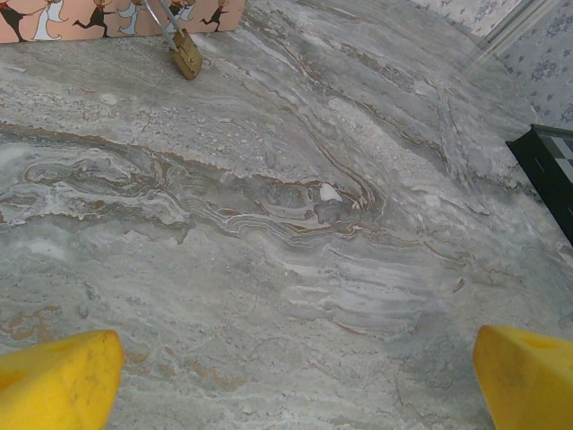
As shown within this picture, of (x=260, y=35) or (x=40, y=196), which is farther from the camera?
(x=260, y=35)

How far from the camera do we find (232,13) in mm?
308

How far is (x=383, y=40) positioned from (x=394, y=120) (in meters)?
0.154

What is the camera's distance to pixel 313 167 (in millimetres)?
291

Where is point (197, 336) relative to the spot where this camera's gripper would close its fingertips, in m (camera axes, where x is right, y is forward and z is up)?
(-0.049, 0.095, -0.030)

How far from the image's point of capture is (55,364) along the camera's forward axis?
7.1 centimetres

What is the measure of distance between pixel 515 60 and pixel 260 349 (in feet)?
2.862

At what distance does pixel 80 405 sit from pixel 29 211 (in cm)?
13.7

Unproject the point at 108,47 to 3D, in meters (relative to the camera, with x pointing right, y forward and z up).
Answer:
(-0.124, 0.245, 0.118)

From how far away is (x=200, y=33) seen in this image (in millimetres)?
299

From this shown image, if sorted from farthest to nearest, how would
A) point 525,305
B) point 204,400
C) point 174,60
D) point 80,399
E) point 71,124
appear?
point 525,305, point 174,60, point 71,124, point 204,400, point 80,399

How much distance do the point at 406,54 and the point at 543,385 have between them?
1.646ft

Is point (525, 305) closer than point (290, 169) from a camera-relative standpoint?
No

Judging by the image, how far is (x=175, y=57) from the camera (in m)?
0.262

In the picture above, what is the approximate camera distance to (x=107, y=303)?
0.174 m

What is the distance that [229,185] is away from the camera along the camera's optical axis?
0.794ft

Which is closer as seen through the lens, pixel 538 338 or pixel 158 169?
pixel 538 338

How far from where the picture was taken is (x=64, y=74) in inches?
8.63

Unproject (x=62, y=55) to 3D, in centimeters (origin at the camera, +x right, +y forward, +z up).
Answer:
(-14.4, 22.5, 10.3)

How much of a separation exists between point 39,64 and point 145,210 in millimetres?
114

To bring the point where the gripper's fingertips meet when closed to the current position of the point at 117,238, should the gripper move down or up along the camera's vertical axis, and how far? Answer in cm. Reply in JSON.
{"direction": "up", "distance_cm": 2.2}

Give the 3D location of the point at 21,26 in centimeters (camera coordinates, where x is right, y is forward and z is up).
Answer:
(-16.0, 21.2, 11.5)

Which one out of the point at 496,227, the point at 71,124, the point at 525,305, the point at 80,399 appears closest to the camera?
the point at 80,399

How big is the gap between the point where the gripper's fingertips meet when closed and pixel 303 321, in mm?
134

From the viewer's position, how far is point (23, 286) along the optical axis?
0.161 metres

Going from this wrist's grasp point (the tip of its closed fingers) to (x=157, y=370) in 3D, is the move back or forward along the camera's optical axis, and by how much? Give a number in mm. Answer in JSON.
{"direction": "forward", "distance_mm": 78}

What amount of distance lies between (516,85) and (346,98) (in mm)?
499
